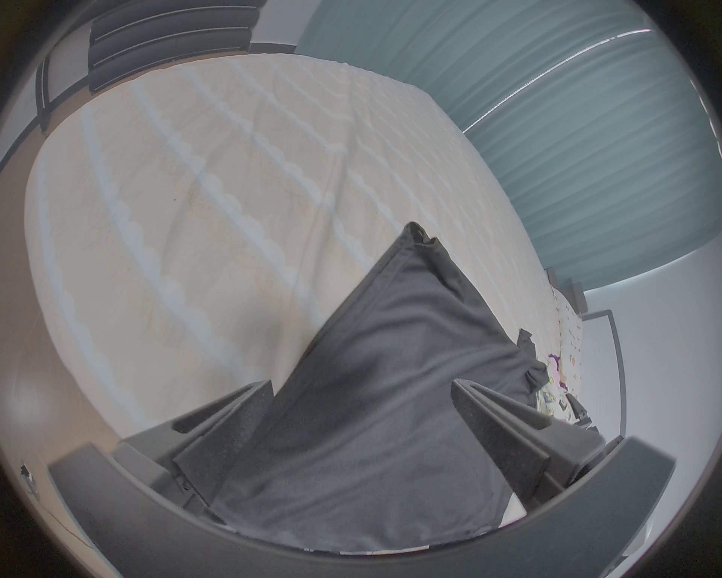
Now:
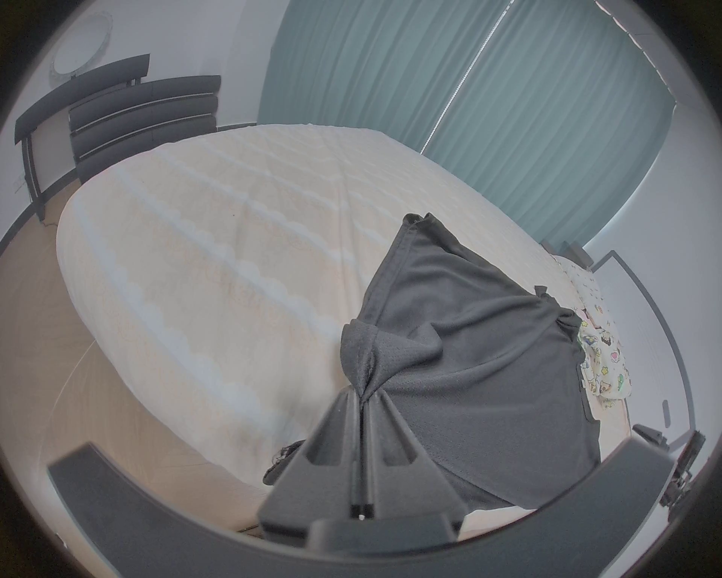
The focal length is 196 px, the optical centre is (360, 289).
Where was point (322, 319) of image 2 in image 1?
[247, 371]
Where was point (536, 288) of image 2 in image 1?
[521, 332]
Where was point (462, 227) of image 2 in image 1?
[473, 245]
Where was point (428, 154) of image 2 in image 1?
[472, 135]
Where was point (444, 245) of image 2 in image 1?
[440, 275]
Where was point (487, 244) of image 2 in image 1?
[492, 271]
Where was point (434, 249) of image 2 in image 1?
[426, 278]
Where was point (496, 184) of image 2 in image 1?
[528, 195]
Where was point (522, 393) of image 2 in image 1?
[446, 459]
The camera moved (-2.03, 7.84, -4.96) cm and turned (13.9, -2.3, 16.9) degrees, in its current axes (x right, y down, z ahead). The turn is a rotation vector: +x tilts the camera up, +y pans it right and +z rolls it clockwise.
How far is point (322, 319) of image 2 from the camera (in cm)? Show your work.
In image 1: (247, 371)
Lens distortion: too large to triangulate
Depth by eye ≈ 15.0 cm
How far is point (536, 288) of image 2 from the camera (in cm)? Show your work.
In image 1: (521, 332)
Lens distortion: too large to triangulate
Depth by eye ≈ 41.3 cm
